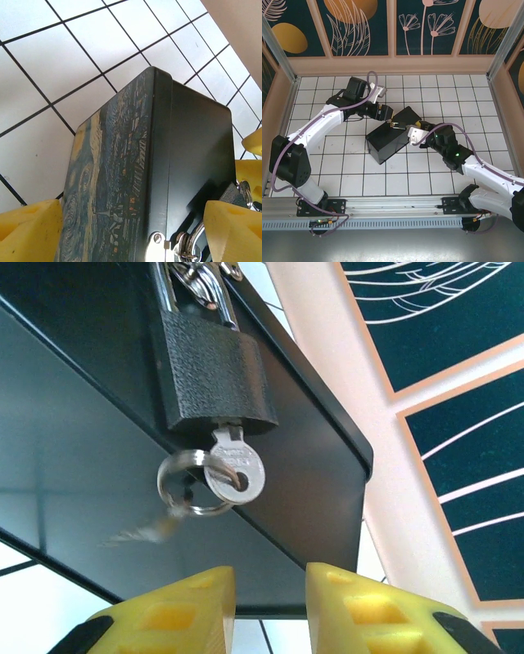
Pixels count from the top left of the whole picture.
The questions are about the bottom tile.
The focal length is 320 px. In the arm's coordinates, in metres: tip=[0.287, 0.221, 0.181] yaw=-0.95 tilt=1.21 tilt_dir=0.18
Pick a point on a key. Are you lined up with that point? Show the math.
Key: pixel (234, 464)
Going straight down, the gripper lands at: (55, 621)
Error right in the picture ≈ -0.023 m (measured in the arm's xy plane; from this camera angle, the point appears right of the landing spot)
Error up in the picture ≈ 0.025 m
Picture right, in the arm's axes = (cos(yaw), sin(yaw)) = (cos(-0.95), sin(-0.95)) = (0.582, -0.813)
Picture up, in the arm's axes = (-sin(yaw), cos(yaw)) = (0.813, 0.582)
Move = error right * picture right + error up * picture up = -0.023 * (0.582, -0.813) + 0.025 * (0.813, 0.582) = (0.007, 0.033) m
Target = tip + move = (0.287, 0.221) + (0.007, 0.033) = (0.294, 0.254) m
Length of the move = sqrt(0.007^2 + 0.033^2) = 0.034 m
Lined up (within 0.02 m)? 0.034 >= 0.02, so no
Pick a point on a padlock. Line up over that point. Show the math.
Padlock: pixel (214, 368)
Going straight down, the gripper lands at: (55, 621)
Error right in the picture ≈ -0.036 m (measured in the arm's xy plane; from this camera angle, the point appears right of the landing spot)
Error up in the picture ≈ 0.047 m
Picture right, in the arm's axes = (cos(yaw), sin(yaw)) = (cos(-0.95), sin(-0.95)) = (0.582, -0.813)
Picture up, in the arm's axes = (-sin(yaw), cos(yaw)) = (0.813, 0.582)
Move = error right * picture right + error up * picture up = -0.036 * (0.582, -0.813) + 0.047 * (0.813, 0.582) = (0.017, 0.057) m
Target = tip + move = (0.287, 0.221) + (0.017, 0.057) = (0.304, 0.278) m
Length of the move = sqrt(0.017^2 + 0.057^2) = 0.059 m
Lined up before the move (within 0.02 m)? 0.059 >= 0.02, so no
